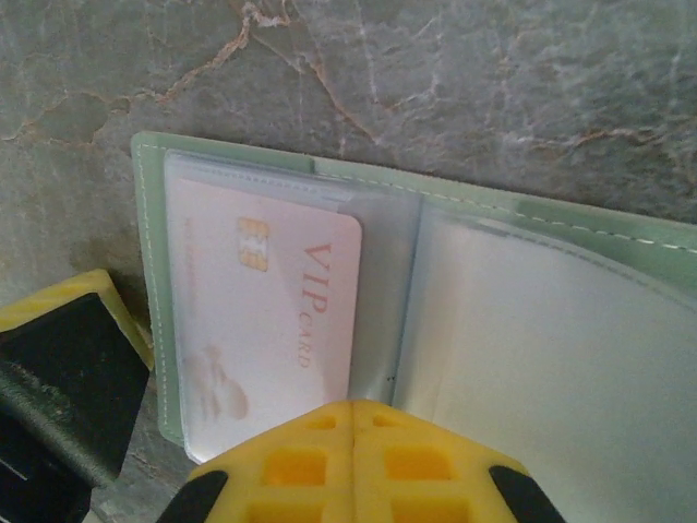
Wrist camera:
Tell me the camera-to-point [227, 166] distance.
10.8 cm
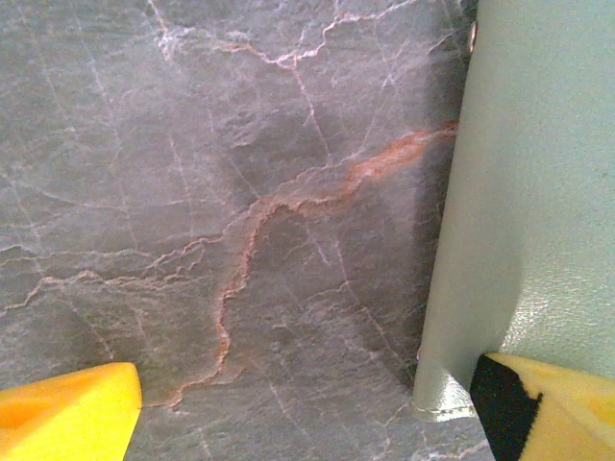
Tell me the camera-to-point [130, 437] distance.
9.8 cm
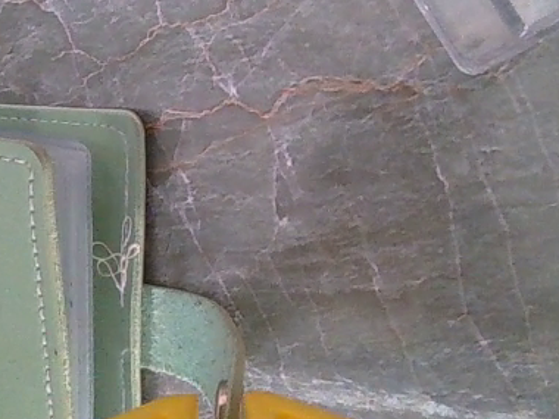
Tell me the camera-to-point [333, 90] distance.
12.0 cm
